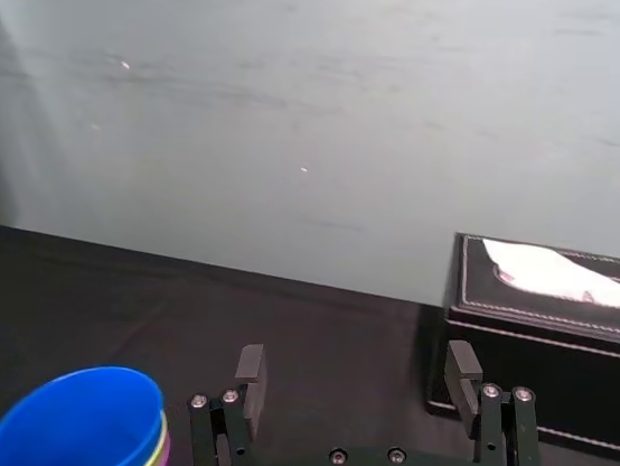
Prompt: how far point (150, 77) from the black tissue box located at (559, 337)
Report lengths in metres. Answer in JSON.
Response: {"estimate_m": 0.709}

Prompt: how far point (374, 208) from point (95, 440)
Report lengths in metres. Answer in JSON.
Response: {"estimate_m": 0.545}

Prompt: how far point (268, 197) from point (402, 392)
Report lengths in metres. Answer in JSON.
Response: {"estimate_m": 0.479}

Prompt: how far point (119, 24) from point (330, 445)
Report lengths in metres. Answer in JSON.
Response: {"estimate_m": 0.715}

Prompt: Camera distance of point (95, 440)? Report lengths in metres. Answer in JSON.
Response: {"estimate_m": 0.226}

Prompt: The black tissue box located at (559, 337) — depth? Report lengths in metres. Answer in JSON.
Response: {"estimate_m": 0.264}

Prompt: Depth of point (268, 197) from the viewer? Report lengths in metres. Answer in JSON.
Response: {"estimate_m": 0.759}

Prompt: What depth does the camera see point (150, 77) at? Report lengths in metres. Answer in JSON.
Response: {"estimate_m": 0.740}

